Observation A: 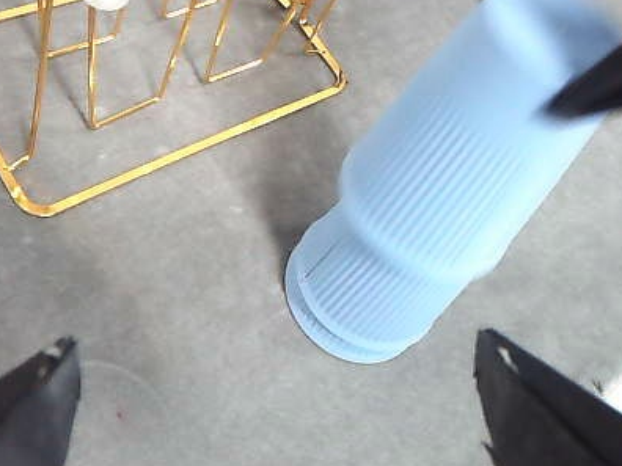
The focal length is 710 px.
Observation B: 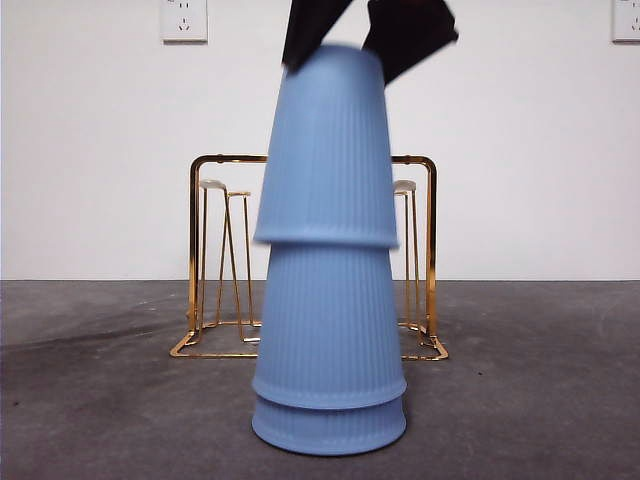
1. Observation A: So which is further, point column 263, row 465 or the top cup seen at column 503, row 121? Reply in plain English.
It's point column 263, row 465.
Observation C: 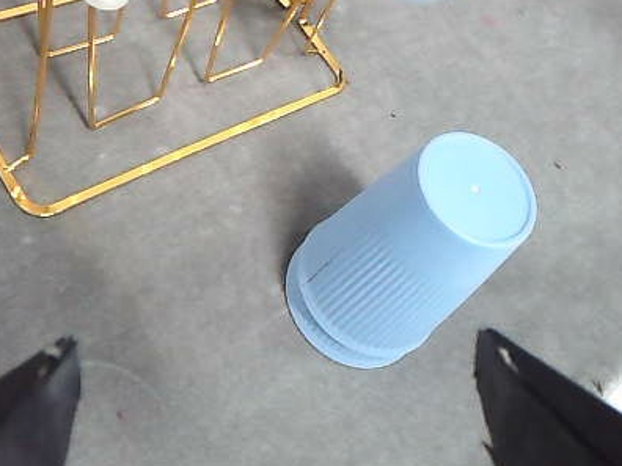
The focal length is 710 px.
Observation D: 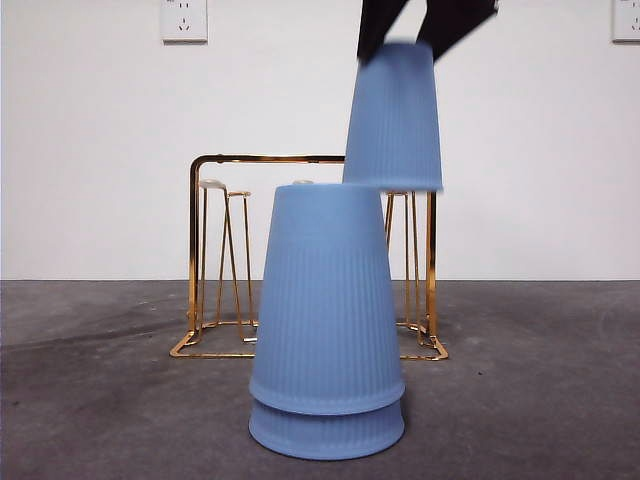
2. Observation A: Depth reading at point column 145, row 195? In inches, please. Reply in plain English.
Its depth is about 15.8 inches.
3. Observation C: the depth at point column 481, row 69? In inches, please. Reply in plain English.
Estimated at 21.8 inches.
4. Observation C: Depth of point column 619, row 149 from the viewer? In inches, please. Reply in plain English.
I'd estimate 22.3 inches.
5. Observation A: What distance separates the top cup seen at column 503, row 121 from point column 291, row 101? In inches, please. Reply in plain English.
My estimate is 9.3 inches.
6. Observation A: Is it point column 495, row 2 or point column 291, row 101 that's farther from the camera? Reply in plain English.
Point column 291, row 101 lies farther out.
